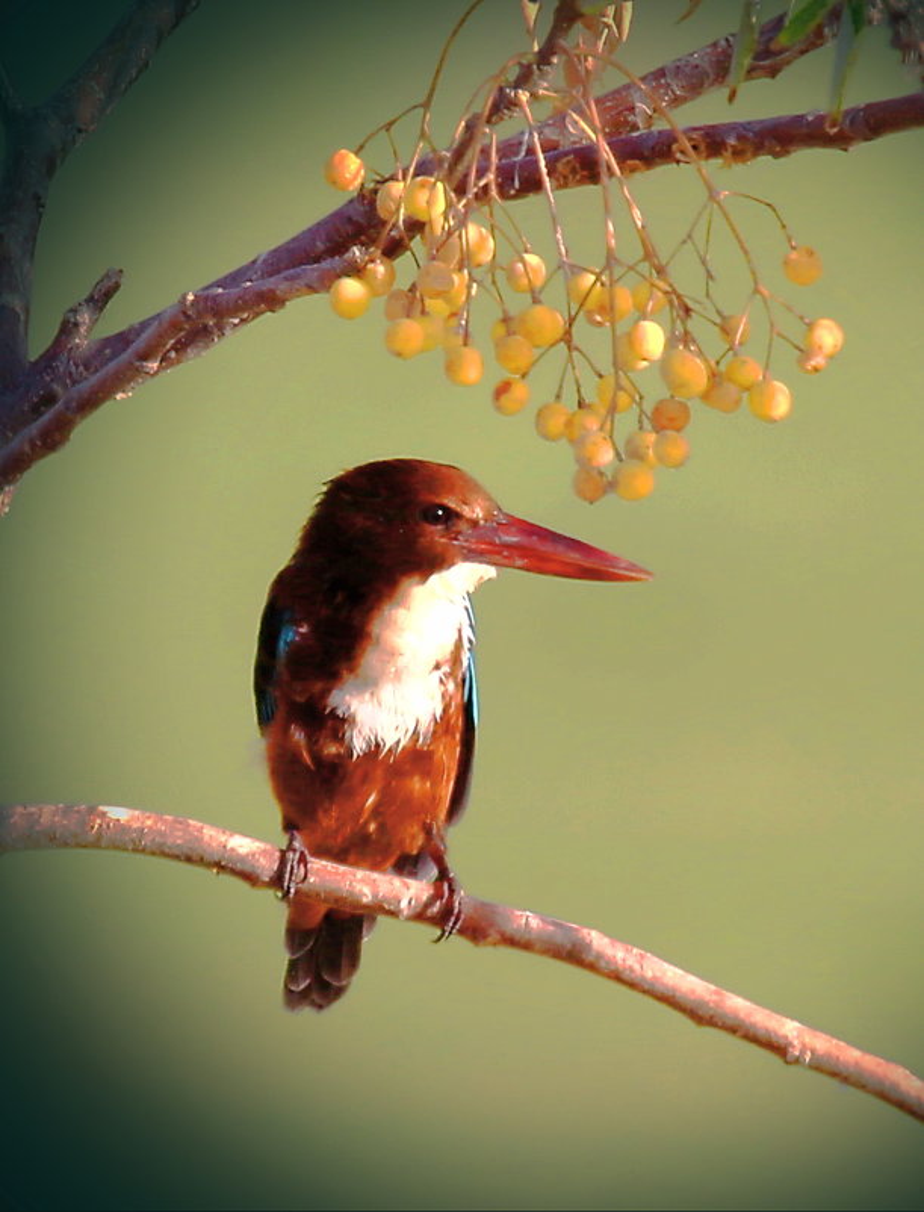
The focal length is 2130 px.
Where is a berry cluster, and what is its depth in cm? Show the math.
Location: (570, 313)
Edges: (325, 173), (788, 395)
Size in the image = √((788 - 325)² + (395 - 173)²) = 513 px
Real size ≈ 13.1 cm
Distance = focal length × real size / size in the image = 2130 × 13.1 / 513 = 54.4 cm
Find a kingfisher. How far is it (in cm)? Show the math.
Location: (381, 686)
Edges: (300, 1008), (440, 463)
Size in the image = √((440 - 300)² + (1008 - 463)²) = 563 px
Real size ≈ 18.4 cm
Distance = focal length × real size / size in the image = 2130 × 18.4 / 563 = 69.6 cm
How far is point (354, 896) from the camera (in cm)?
61.2
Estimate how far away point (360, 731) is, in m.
0.694
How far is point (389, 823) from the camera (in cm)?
72.2
